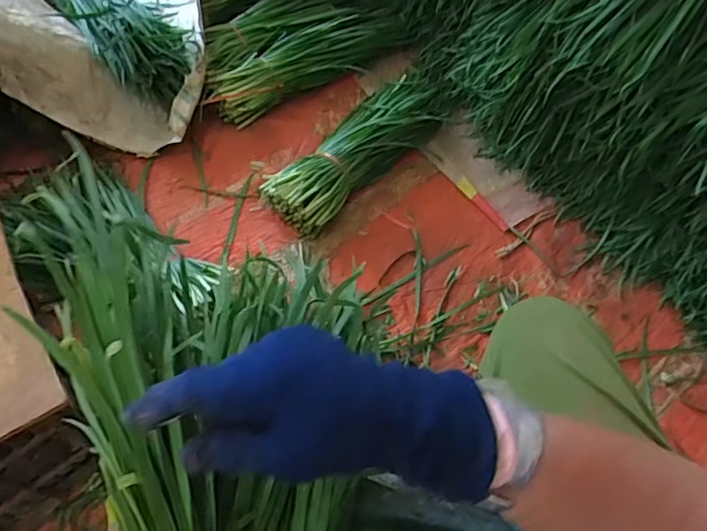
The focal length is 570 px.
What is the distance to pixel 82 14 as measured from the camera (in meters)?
1.06

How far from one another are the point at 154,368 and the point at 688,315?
924mm

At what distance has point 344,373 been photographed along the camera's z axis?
0.921 feet

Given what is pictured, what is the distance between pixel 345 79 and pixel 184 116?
1.103ft

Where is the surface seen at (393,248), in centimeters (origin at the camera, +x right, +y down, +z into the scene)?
(7.0, -3.0, 100.2)

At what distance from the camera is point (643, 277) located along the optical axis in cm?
97.5

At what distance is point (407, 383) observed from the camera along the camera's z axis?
28.8 cm

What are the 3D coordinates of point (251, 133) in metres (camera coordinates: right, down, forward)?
(-0.199, -0.258, 1.108)

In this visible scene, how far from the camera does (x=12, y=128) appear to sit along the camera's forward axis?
1030 millimetres

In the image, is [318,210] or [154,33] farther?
[154,33]

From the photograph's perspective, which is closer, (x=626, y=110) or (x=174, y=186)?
(x=626, y=110)

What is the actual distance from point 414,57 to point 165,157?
22.16 inches

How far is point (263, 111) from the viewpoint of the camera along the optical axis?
1.11 metres

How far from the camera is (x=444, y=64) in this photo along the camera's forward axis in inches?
45.09

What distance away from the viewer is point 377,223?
3.358 feet

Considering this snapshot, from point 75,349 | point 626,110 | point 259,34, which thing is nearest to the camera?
point 75,349

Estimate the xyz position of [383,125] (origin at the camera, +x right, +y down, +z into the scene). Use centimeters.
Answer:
(5.3, -25.3, 102.1)

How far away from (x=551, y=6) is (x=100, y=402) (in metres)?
0.91

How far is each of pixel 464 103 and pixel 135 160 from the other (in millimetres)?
643

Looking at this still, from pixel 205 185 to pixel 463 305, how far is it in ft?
1.70

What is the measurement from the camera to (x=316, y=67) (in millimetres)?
1125

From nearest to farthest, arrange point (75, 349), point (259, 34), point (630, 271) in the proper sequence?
1. point (75, 349)
2. point (630, 271)
3. point (259, 34)
